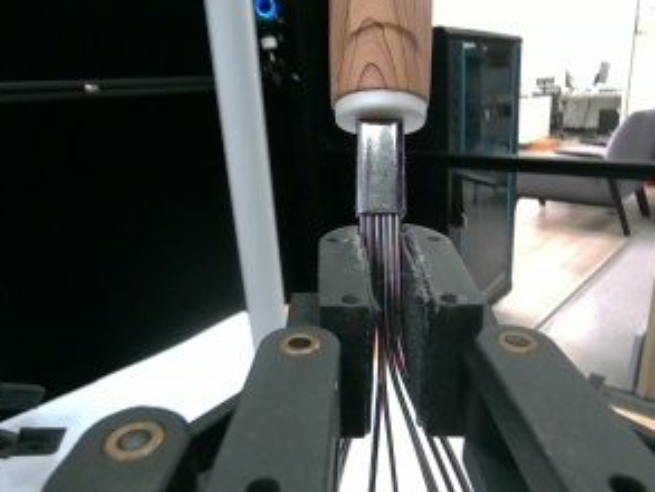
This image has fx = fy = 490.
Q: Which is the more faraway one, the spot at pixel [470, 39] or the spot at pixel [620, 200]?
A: The spot at pixel [620, 200] is more distant.
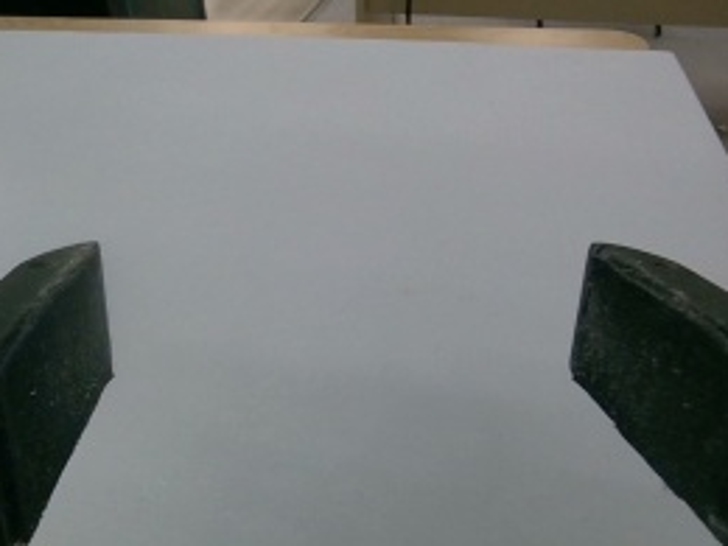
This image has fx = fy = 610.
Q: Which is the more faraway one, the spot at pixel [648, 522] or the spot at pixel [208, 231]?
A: The spot at pixel [208, 231] is more distant.
